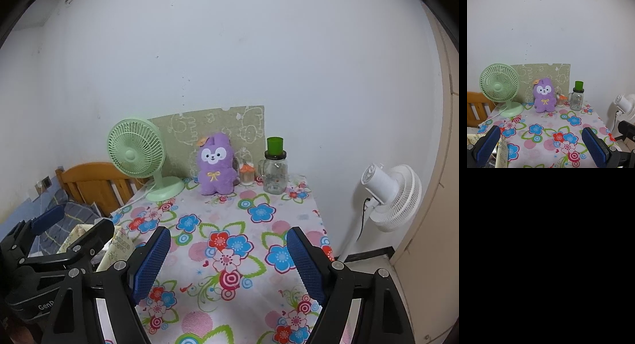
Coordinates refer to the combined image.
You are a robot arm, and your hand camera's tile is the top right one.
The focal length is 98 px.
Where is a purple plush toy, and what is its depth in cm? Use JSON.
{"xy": [544, 97], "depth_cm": 58.8}
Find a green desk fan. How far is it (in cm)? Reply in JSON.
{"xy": [501, 89], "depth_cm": 45.0}
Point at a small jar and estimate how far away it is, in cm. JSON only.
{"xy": [561, 101], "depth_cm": 64.4}
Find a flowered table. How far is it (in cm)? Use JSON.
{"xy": [539, 140], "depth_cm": 40.7}
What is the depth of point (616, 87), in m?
0.68
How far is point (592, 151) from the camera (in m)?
0.08
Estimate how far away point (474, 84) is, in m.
0.66
